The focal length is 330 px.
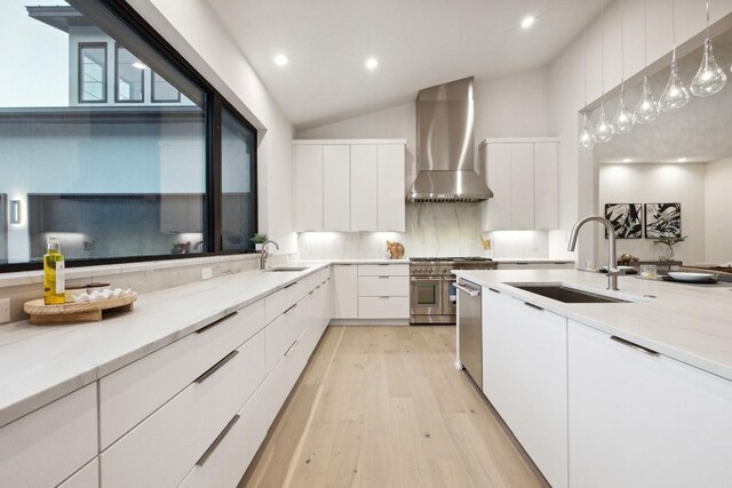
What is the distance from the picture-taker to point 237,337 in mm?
1394

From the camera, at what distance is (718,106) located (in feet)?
15.6

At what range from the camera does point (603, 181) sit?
5.38 meters

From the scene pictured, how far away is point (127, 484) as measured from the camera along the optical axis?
752 mm

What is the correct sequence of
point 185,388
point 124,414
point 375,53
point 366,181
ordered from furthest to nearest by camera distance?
point 366,181, point 375,53, point 185,388, point 124,414

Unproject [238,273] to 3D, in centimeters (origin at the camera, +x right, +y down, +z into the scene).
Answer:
(-107, 25, 278)

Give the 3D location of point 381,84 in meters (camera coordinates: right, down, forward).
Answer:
(0.19, -1.97, 4.07)

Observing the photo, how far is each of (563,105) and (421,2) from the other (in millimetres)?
2750

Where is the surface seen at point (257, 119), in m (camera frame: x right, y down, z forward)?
(-1.09, -1.25, 3.32)

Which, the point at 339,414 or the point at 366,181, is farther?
the point at 366,181

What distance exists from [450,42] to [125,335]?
3.91 meters

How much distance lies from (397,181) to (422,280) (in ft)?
4.62

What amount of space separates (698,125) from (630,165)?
36.0 inches

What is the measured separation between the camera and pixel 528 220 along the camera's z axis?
4492 millimetres

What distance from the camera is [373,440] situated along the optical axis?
1850 millimetres

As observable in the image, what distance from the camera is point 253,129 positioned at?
11.8ft

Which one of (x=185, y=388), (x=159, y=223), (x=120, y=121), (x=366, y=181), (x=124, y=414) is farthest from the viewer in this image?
(x=366, y=181)

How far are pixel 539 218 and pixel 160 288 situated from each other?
14.5 ft

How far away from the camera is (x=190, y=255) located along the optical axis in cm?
238

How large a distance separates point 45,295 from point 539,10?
437 cm

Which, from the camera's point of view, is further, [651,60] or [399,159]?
[399,159]

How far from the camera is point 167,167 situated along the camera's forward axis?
2.20 metres
